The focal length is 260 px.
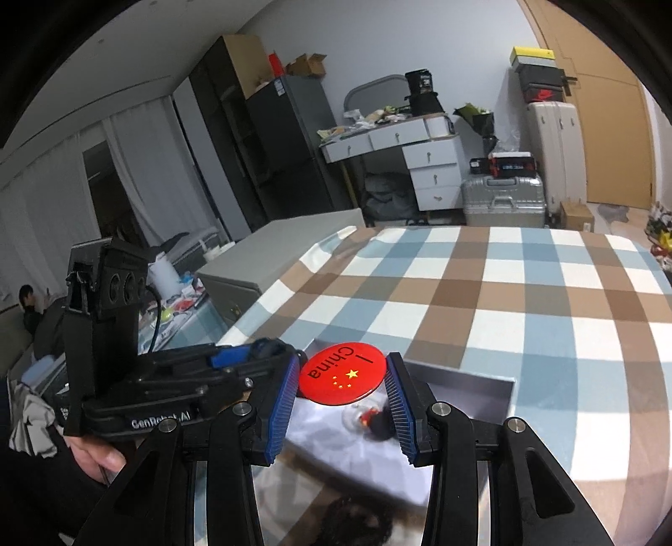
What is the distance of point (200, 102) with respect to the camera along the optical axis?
1959 mm

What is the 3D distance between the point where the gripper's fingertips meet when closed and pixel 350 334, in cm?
20.4

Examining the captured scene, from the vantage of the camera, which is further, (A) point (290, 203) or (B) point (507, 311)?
(A) point (290, 203)

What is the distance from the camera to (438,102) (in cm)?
122.4

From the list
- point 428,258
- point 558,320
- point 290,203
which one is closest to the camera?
point 558,320

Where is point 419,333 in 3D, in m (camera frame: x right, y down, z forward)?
(0.090, 0.049, 0.293)

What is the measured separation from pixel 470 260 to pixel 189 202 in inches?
134.22

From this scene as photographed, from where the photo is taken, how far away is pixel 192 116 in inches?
83.34

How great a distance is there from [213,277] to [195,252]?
43.22 inches

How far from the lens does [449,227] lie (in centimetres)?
50.8

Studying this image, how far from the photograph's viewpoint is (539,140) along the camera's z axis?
37.61 inches

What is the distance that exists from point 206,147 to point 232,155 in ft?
1.535

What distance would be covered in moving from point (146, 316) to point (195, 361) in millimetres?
1111

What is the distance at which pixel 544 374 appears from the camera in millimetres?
181

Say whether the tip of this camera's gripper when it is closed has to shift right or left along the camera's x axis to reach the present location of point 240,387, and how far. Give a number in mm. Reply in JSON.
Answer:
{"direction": "left", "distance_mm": 58}

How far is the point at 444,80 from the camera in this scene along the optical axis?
1306 mm

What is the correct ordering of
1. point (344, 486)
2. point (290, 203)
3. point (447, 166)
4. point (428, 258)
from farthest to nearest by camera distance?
1. point (290, 203)
2. point (447, 166)
3. point (428, 258)
4. point (344, 486)

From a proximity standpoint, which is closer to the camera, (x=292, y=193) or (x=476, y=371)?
(x=476, y=371)

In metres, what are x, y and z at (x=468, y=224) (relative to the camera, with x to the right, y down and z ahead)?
(0.698, -0.374, 1.281)

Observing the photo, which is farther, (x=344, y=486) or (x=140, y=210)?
(x=140, y=210)

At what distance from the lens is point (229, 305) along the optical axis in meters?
0.653

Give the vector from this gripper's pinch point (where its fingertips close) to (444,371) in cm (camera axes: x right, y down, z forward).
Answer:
(7.1, 2.0, 3.9)

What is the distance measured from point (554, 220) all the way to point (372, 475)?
1.632 m

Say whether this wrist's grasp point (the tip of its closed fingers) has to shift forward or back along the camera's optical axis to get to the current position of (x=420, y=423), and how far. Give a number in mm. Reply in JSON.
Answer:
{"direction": "back", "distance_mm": 58}

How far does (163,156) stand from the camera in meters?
2.341

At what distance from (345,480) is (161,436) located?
17.0 centimetres

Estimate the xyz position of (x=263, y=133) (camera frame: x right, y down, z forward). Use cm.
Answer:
(-67.7, -135.5, 184.4)
